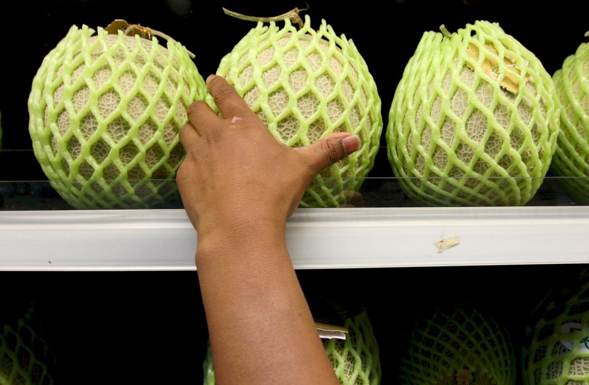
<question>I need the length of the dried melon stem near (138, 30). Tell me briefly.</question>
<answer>The actual length of the dried melon stem near (138, 30) is close to 81 mm.</answer>
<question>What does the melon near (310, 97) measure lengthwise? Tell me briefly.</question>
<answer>Judging from the image, the melon near (310, 97) is about 154 mm long.</answer>
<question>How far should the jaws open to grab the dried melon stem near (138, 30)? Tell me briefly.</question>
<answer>The true width of the dried melon stem near (138, 30) is 9 mm.</answer>
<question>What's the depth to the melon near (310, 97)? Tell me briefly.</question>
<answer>From where the picture was taken, the melon near (310, 97) is about 372 mm away.</answer>
